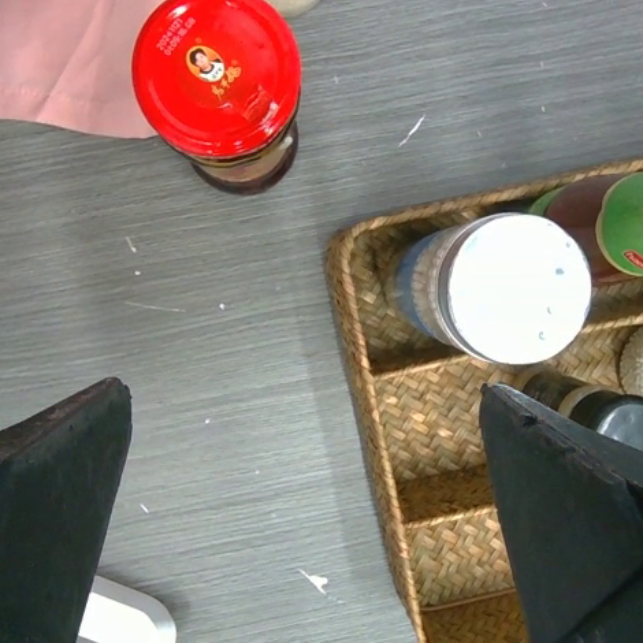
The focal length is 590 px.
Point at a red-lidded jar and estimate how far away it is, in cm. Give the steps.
Pixel: (214, 55)
Edges: (135, 84), (299, 93)
Apparent size = sqrt((299 - 135)^2 + (93 - 84)^2) = 164 px
Physical size: about 6.3 cm
Depth = focal length * physical size / apparent size = 590 * 6.3 / 164 = 22.7 cm
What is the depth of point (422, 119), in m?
0.365
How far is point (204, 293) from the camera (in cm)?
36.9
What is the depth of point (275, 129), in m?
0.234
